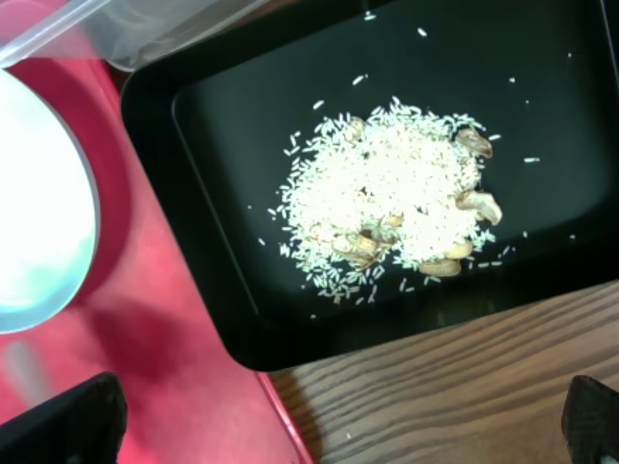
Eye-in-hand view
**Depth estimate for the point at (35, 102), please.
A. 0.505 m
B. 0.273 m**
B.

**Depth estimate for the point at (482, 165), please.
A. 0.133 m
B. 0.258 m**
B.

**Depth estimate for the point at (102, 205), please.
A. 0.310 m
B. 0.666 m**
A.

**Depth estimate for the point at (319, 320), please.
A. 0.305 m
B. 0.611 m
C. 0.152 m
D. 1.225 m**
A.

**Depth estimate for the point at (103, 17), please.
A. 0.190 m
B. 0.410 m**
A.

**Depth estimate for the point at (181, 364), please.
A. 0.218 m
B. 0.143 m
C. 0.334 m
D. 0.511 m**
C.

